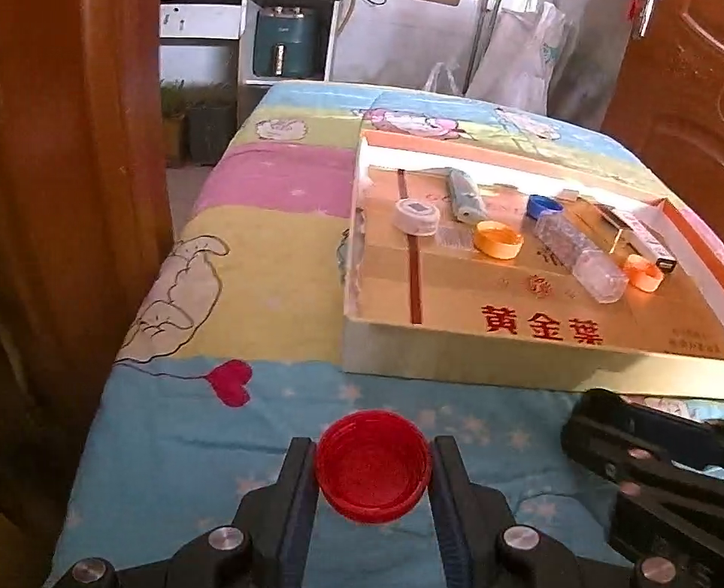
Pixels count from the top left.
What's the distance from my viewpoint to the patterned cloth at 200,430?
It's 17.0 centimeters away.

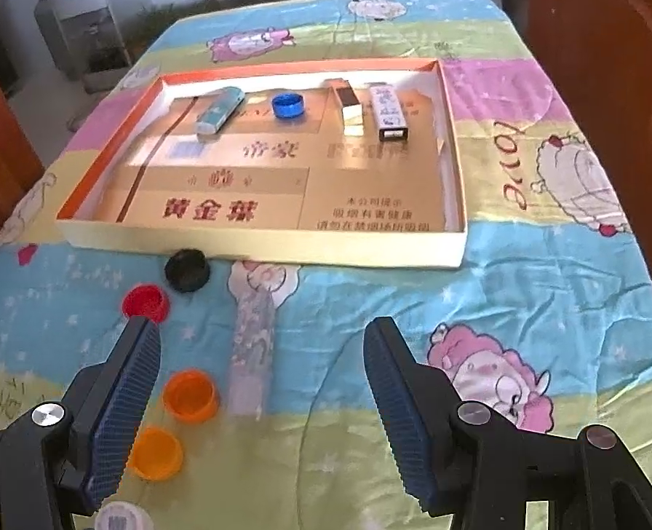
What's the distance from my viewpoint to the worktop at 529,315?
It's 25.2 centimeters away.

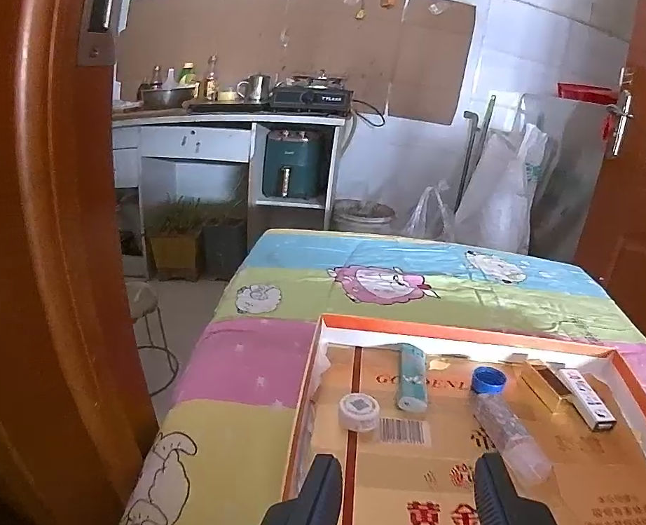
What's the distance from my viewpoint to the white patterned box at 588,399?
It's 30.7 centimeters away.

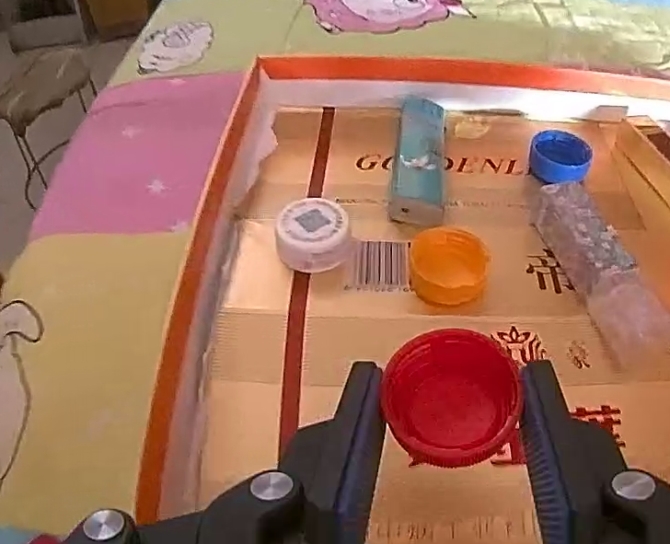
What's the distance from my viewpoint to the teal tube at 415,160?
It's 23.9 centimeters away.

